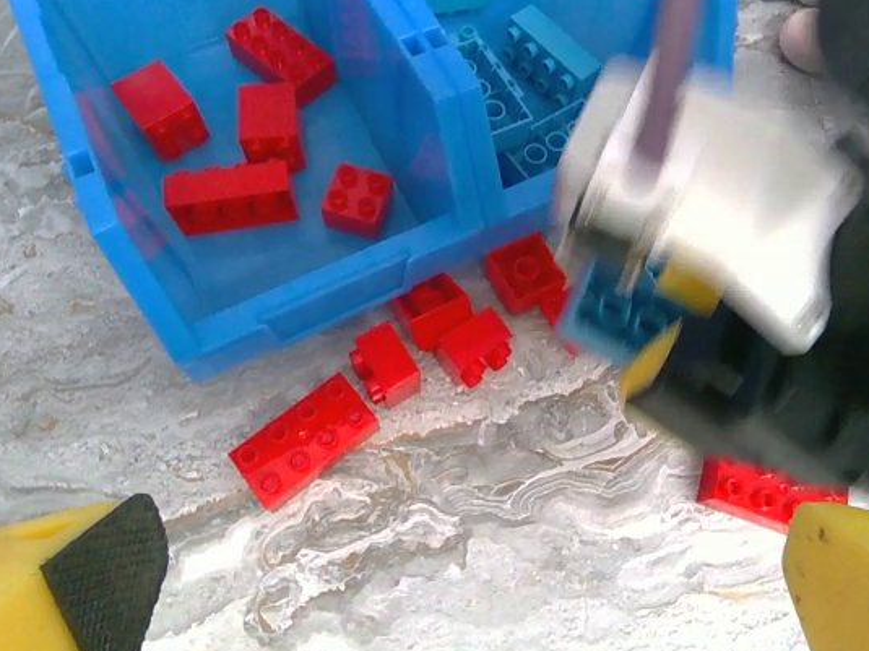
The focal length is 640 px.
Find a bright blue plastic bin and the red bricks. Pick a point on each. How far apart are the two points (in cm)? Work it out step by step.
Bright blue plastic bin: pixel (312, 307), depth ≈ 29.4 cm
Red bricks: pixel (302, 440), depth ≈ 29.6 cm
Gap across the image ≈ 6.2 cm
Depth gap = 29.6 - 29.4 = 0.2 cm
Total distance = √(gap across the image² + depth gap²) = √(6.2² + 0.2²) = 6.2 cm
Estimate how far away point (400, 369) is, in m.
0.300
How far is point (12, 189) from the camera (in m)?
0.361
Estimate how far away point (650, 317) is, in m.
0.254
